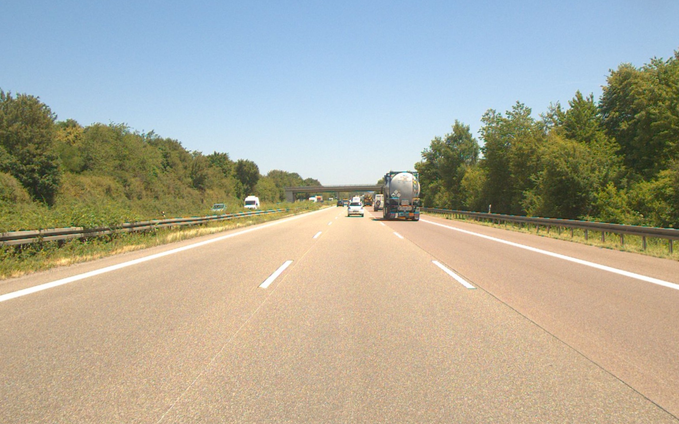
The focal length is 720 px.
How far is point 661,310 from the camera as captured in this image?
9.99m

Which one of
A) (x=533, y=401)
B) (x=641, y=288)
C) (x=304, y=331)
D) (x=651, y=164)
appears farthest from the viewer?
(x=651, y=164)

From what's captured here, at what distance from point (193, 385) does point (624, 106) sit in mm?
61124

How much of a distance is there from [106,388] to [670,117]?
132 ft

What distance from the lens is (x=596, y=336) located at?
816cm

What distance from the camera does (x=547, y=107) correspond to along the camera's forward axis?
2160 inches

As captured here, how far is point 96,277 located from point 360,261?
6539 mm

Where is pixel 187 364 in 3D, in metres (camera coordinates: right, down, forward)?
(-1.43, 1.36, 6.80)

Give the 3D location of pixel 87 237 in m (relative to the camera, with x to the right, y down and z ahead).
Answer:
(-7.72, 0.75, 22.31)

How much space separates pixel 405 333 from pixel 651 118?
42.7 m

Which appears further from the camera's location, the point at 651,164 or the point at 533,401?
the point at 651,164

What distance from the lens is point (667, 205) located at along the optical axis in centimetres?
3674

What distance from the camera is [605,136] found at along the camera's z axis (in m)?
58.1

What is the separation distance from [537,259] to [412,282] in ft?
22.5

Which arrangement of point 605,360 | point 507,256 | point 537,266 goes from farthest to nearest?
1. point 507,256
2. point 537,266
3. point 605,360

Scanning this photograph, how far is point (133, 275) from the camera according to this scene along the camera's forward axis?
14.8 m

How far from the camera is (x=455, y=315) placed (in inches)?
378

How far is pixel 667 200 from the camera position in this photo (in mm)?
37191

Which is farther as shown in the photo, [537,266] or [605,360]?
[537,266]

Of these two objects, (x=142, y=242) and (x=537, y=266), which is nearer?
(x=537, y=266)

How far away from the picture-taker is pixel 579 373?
6332 mm

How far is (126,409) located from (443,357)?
3.13 meters

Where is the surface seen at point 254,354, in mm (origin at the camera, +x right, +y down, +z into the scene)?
(-844, 1345, 7163)
